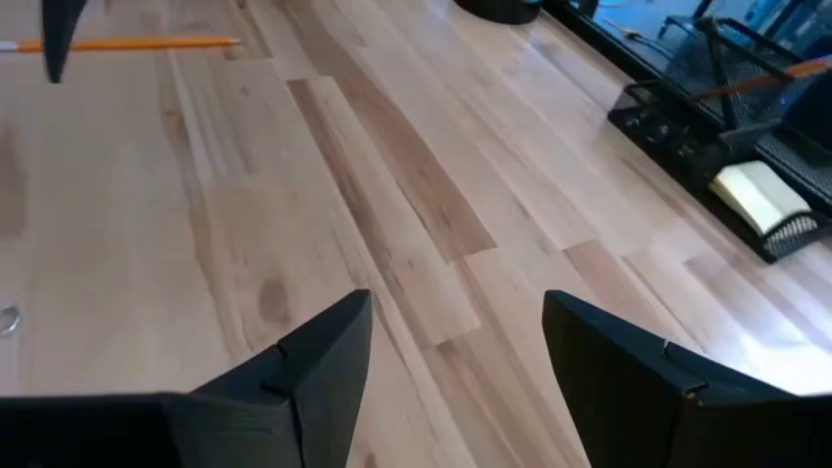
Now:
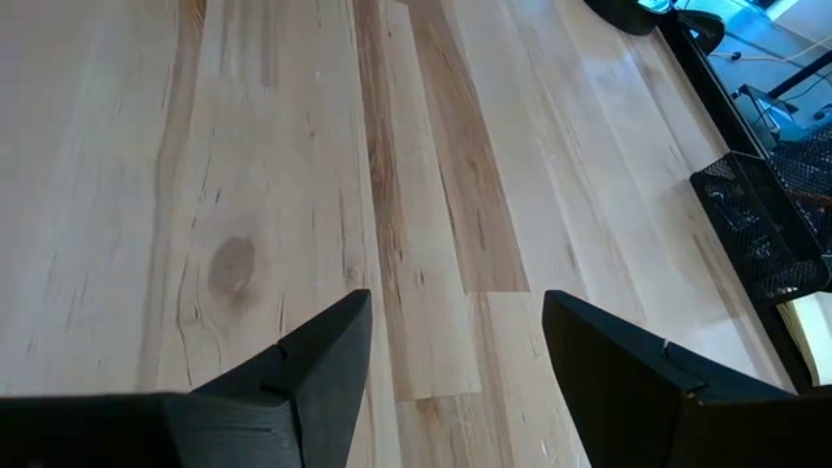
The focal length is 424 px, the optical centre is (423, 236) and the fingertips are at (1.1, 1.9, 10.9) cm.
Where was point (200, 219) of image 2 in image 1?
[239, 278]
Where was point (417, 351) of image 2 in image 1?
[424, 313]
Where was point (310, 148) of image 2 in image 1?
[296, 204]
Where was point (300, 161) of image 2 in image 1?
[293, 216]
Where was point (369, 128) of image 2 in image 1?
[335, 173]
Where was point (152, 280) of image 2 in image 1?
[223, 326]
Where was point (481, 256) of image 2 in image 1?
[451, 234]
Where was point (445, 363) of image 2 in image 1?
[448, 315]
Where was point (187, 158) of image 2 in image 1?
[216, 243]
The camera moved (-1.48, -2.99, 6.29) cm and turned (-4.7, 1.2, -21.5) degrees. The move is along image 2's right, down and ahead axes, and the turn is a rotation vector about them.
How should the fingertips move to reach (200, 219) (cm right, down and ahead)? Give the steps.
Same point in image 1: (239, 278)
Lens distortion: small
With the camera's turn undone = (239, 278) rotated by (4.7, -1.2, 21.5) degrees = (232, 171)
Shift in y = 171 - 219 = -48 px
Pixels from centre = 171 - 236 = -65 px
Depth = (focal length * move down - pixels from centre * move ahead) / shift = (424 * (-2.99) - (-65) * 6.29) / (-48) = (-1267.76 - (-408.85)) / (-48) = -858.91 / (-48) = 17.9 cm
Right of the camera = (x - centre x) * depth / focal length = (200 - 423) * 17.9 / 424 = -9.4 cm
Down from the camera = (y - centre y) * depth / focal length = (219 - 236) * 17.9 / 424 = -0.7 cm
Offset = (right, down, depth) - fingertips = (-9.4, -0.7, 17.9) - (1.1, 1.9, 10.9) = (-10.5, -2.6, 7.0) cm
Between the fingers? no
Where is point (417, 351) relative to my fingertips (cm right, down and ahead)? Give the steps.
Same point in image 1: (424, 313)
Lens distortion: small
With the camera's turn undone = (424, 313) rotated by (4.7, -1.2, 21.5) degrees = (394, 272)
Shift in y = 272 - 351 = -79 px
Pixels from centre = 272 - 236 = 36 px
Depth = (focal length * move down - pixels from centre * move ahead) / shift = (424 * (-2.99) - 36 * 6.29) / (-79) = (-1267.76 - 226.44) / (-79) = -1494.2 / (-79) = 18.9 cm
Right of the camera = (x - centre x) * depth / focal length = (417 - 423) * 18.9 / 424 = -0.3 cm
Down from the camera = (y - centre y) * depth / focal length = (351 - 236) * 18.9 / 424 = 5.1 cm
Offset = (right, down, depth) - fingertips = (-0.3, 5.1, 18.9) - (1.1, 1.9, 10.9) = (-1.4, 3.2, 8.0) cm
Between the fingers? no
